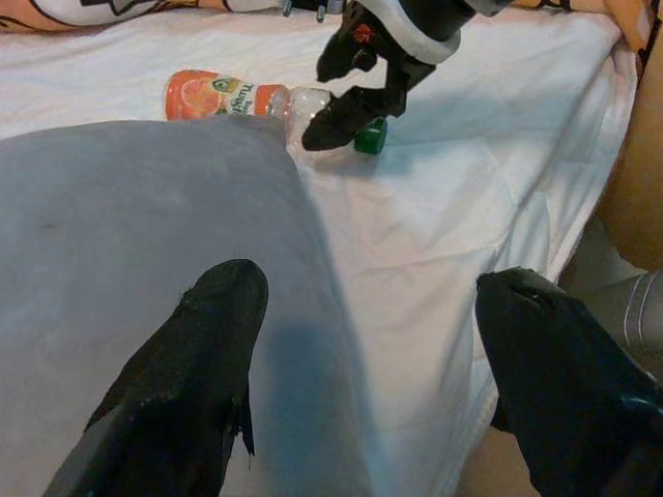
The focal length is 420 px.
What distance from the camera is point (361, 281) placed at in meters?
0.292

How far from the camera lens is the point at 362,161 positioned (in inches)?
13.44

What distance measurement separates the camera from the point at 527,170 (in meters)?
0.324

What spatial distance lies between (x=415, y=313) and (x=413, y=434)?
0.236 feet

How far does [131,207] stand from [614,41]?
455mm

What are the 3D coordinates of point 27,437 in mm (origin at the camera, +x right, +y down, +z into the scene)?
(-90, 54, 127)

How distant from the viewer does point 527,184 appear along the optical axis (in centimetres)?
31.8

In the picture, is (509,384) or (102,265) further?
(102,265)

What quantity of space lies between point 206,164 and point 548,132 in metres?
0.277

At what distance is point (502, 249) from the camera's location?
0.298 meters

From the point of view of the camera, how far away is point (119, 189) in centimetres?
16.7

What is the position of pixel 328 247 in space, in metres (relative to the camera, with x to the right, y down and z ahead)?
(-0.003, -0.003, 0.308)

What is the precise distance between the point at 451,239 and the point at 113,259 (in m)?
0.217

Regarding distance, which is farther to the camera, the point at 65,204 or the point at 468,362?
the point at 468,362

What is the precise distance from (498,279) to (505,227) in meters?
0.223

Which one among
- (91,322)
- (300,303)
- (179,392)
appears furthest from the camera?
(300,303)

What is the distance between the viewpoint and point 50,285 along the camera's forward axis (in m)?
0.144

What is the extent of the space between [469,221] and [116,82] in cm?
37.6

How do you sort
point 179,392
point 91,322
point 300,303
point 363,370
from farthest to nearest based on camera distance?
point 363,370, point 300,303, point 91,322, point 179,392

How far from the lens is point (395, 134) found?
13.81 inches

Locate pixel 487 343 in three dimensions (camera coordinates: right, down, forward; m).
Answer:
(0.035, 0.021, 0.098)

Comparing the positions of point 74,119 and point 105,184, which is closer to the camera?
point 105,184

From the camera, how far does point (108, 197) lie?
16.3 centimetres
